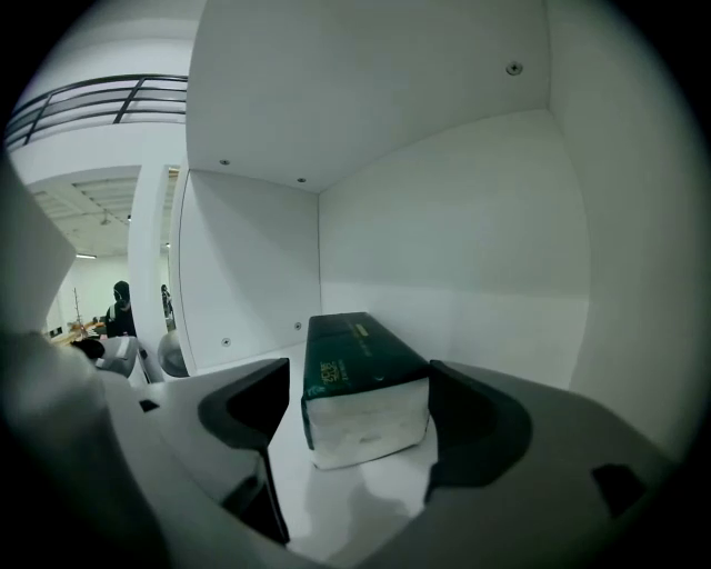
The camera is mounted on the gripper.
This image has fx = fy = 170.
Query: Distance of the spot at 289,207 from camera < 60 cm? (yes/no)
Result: Yes
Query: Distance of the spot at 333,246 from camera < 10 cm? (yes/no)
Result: No
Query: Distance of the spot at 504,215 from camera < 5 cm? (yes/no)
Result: No
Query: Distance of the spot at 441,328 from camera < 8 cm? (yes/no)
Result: No
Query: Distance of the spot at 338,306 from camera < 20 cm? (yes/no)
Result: No
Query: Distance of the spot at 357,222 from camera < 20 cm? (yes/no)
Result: No
